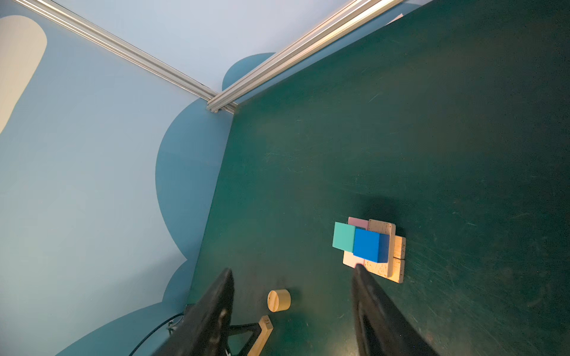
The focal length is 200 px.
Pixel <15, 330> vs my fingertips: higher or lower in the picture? lower
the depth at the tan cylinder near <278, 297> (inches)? 13.4 inches
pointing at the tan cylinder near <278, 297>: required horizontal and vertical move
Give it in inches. left by 0.5 inches; down by 10.1 inches
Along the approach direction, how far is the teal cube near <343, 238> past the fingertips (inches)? 4.9 inches
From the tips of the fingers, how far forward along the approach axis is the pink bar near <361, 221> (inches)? 5.8 inches
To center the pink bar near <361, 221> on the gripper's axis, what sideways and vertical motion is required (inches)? right by 4.1 inches; down by 4.0 inches
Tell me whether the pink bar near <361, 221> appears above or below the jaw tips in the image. above
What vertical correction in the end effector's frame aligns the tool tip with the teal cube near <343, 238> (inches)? down by 4.2 inches
